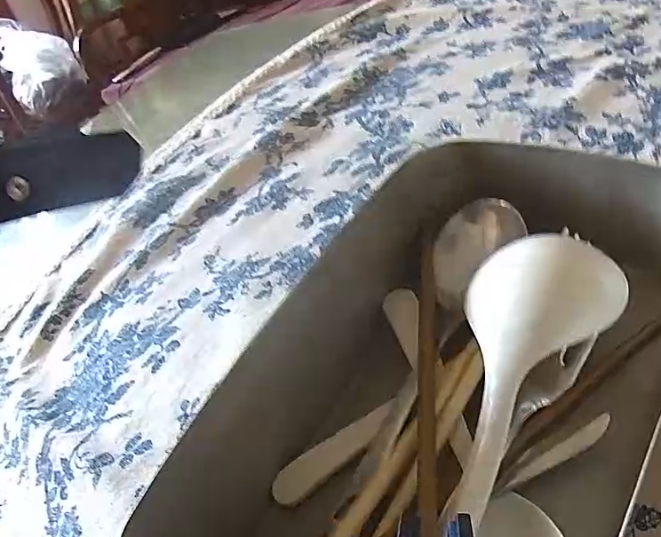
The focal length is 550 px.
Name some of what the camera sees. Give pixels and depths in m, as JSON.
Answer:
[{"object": "dark brown chopstick", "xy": [426, 367], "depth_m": 0.183}, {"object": "white ladle", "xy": [524, 341], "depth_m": 0.149}, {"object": "metal spoon", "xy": [475, 239], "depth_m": 0.204}, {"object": "metal tray", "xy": [222, 438], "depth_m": 0.162}]

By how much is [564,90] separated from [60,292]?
0.384 metres

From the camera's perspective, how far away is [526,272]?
0.163 meters

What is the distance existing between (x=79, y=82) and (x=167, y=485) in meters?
1.795

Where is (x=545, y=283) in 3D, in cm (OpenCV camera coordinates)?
(6.5, 0.3, 15.8)

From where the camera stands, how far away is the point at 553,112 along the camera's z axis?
318 mm

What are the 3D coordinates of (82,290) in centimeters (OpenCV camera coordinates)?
(-17.8, 0.7, 36.5)

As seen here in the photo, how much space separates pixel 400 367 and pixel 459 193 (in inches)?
3.05

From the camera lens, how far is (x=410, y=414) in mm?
180

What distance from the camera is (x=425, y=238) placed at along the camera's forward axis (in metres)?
0.228

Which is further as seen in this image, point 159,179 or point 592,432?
point 159,179

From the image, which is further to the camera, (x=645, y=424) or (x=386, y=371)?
(x=386, y=371)

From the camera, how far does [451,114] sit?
0.352 meters

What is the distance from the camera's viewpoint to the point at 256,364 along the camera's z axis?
0.171 m

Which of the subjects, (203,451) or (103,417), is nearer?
(203,451)

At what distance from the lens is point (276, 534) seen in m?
0.173

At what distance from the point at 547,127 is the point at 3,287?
1.551 ft

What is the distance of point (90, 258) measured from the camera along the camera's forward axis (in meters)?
0.396
